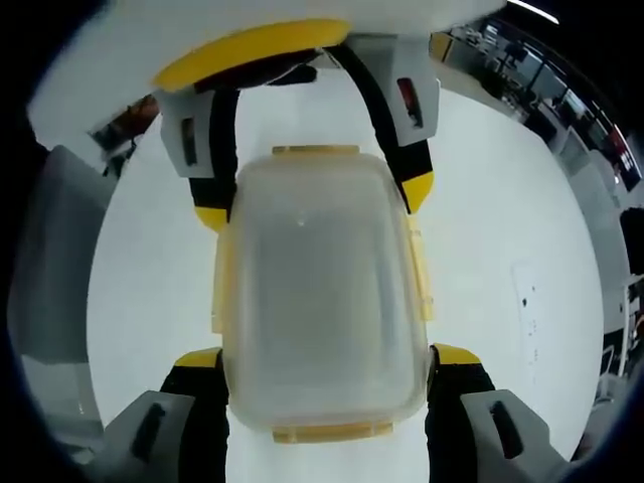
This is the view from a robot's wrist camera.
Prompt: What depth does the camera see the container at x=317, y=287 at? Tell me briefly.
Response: 139 mm.

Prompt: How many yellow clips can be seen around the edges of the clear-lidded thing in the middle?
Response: There are four yellow clips, one on each side.

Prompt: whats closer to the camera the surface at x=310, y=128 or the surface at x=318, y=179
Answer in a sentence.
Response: The surface at x=318, y=179 is closer.

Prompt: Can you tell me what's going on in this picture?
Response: Black, grey and yellow grippers are around a translucent container with yellow clips, above a white tabletop in what looks like an office.

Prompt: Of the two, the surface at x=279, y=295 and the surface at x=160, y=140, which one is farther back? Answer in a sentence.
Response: It's the surface at x=160, y=140.

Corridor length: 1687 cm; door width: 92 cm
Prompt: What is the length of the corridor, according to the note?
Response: 1687 cm

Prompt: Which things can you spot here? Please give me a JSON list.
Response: ["translucent container with yellow clips", "black, grey and yellow gripper fingers", "white tabletop", "grey bin-like object", "office area in the background"]

